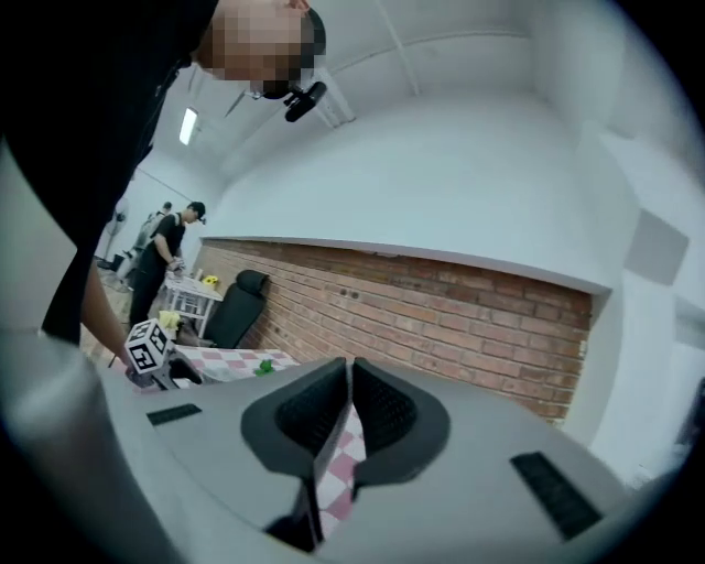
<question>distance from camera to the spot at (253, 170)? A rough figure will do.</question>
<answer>~221 cm.</answer>
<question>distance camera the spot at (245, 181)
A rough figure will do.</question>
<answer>~223 cm.</answer>
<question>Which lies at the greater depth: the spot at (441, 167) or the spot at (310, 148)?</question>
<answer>The spot at (310, 148).</answer>
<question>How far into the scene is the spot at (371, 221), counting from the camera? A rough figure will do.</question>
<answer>~73 cm.</answer>
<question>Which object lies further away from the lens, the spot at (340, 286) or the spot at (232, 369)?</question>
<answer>The spot at (340, 286).</answer>
